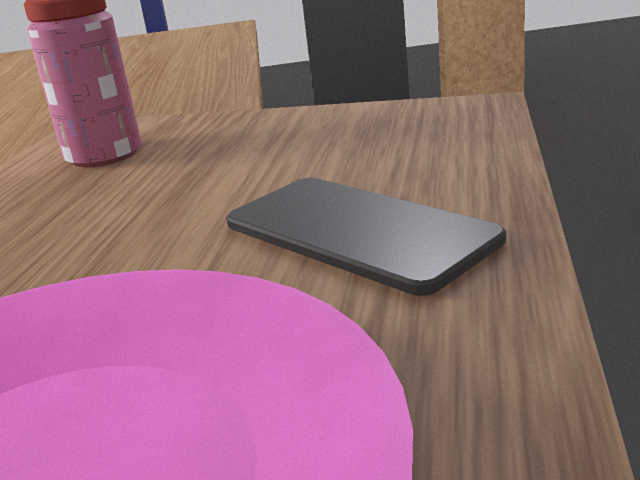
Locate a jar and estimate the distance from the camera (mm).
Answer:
[83, 80], 550 mm

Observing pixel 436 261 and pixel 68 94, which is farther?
pixel 68 94

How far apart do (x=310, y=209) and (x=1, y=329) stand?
0.605ft

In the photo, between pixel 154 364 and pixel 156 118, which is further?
pixel 156 118

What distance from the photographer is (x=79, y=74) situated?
0.55 meters

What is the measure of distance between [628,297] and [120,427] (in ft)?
5.82

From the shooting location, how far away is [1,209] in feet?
1.71

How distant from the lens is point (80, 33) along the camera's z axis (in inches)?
21.16

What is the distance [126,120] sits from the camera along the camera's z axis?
0.58m

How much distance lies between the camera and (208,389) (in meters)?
0.29

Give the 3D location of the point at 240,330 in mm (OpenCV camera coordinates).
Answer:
(-34, 39, 314)

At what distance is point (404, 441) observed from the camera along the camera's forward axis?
227 mm

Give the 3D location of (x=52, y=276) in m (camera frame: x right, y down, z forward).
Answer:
(-0.152, 0.021, 0.412)

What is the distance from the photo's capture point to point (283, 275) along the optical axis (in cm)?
38.2

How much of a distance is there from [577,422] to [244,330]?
13.8 cm

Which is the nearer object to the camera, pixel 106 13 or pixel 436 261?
pixel 436 261

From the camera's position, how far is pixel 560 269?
1.162ft

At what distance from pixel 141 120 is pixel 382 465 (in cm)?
54.7
